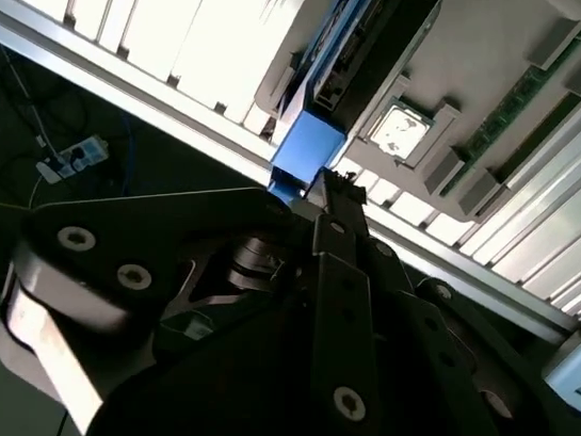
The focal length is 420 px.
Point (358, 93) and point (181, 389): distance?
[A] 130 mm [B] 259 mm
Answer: [A] 130 mm
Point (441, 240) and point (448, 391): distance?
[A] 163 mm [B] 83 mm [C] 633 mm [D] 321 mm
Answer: [D] 321 mm
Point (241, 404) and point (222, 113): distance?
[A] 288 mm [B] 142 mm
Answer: [A] 288 mm
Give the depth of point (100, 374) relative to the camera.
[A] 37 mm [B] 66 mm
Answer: [B] 66 mm
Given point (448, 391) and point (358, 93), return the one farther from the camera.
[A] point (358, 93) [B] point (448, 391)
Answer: [A] point (358, 93)
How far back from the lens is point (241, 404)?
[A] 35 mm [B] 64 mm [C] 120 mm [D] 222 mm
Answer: [B] 64 mm
